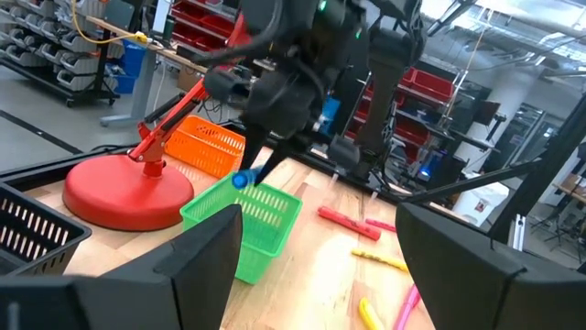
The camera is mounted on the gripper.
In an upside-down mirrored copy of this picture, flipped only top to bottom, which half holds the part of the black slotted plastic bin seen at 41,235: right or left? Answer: left
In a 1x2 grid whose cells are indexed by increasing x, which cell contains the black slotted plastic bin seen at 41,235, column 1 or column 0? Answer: column 0
